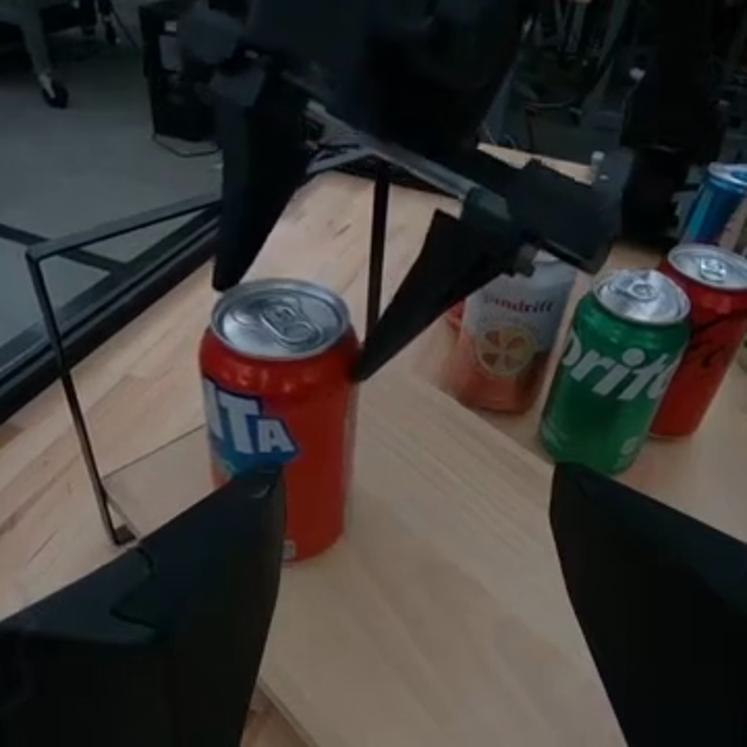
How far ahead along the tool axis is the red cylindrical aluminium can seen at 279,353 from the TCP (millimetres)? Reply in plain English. The fingertips would draw level with the red cylindrical aluminium can seen at 279,353 after a forward move of 144 millimetres.
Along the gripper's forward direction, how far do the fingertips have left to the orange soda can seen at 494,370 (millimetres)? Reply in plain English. Depth-wise, along the approach, the orange soda can seen at 494,370 lies in front of the fingers by 340 millimetres.
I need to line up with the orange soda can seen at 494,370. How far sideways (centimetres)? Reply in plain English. The horizontal offset in the image from the tool tip to the orange soda can seen at 494,370 is 7.9 centimetres right.
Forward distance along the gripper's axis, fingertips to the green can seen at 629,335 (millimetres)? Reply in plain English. Along where the gripper points, the separation between its tips and the green can seen at 629,335 is 255 millimetres.
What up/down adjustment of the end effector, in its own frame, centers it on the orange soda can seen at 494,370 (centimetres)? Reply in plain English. The up/down offset of the orange soda can seen at 494,370 from the tool axis, in the end effector's frame, is 9.6 centimetres down.
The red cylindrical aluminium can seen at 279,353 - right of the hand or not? No.
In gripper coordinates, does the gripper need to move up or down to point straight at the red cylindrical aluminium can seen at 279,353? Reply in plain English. For pointing at the red cylindrical aluminium can seen at 279,353, the required vertical shift in gripper coordinates is down.
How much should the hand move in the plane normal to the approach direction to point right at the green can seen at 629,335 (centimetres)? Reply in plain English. To center the green can seen at 629,335 on the tool axis, the gripper moves 13.4 centimetres right and 4.6 centimetres down.
